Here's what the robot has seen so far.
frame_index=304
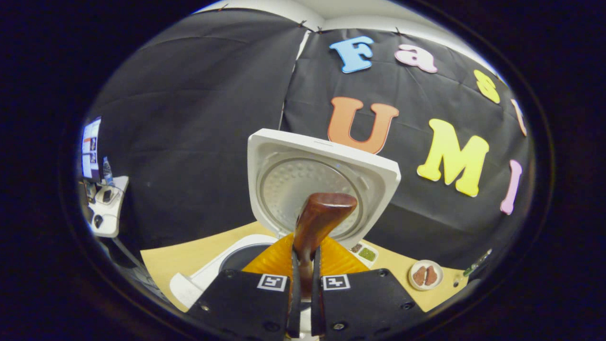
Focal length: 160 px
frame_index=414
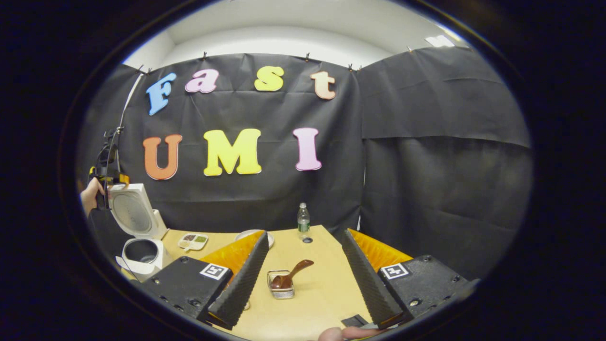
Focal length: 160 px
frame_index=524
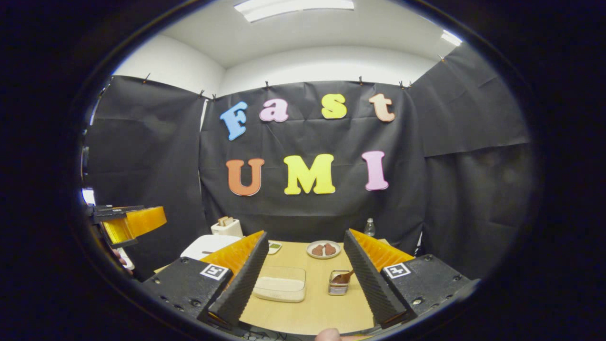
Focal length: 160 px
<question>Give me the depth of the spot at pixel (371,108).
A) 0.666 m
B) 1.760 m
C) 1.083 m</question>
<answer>C</answer>
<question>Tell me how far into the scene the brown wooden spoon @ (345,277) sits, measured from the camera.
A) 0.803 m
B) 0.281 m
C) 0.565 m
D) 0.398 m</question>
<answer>D</answer>
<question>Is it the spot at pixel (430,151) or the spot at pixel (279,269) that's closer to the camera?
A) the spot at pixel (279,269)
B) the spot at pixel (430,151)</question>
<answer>A</answer>
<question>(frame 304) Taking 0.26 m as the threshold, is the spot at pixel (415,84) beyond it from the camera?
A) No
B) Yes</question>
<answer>B</answer>
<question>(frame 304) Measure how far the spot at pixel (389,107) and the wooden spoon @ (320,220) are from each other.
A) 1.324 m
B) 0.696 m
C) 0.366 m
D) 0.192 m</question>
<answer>B</answer>
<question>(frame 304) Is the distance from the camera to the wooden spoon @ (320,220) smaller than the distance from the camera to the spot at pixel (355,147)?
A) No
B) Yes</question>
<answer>B</answer>
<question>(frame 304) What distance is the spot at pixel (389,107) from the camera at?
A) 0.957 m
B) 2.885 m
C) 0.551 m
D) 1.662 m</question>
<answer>C</answer>
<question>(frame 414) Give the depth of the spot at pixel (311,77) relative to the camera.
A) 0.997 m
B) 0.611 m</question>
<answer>A</answer>
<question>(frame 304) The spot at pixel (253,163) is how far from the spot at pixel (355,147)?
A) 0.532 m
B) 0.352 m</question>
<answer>A</answer>
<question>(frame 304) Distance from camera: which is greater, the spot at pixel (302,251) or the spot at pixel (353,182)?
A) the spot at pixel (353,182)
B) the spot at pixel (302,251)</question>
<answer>A</answer>
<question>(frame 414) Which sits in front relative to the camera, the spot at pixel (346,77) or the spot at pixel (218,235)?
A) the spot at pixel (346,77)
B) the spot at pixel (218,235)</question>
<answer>B</answer>
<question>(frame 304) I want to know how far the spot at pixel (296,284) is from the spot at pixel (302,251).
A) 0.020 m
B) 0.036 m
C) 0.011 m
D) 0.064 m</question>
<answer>B</answer>
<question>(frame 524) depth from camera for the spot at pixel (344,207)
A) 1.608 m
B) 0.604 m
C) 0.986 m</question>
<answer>C</answer>
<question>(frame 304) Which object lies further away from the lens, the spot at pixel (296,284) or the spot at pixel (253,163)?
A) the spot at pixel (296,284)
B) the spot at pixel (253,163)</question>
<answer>B</answer>
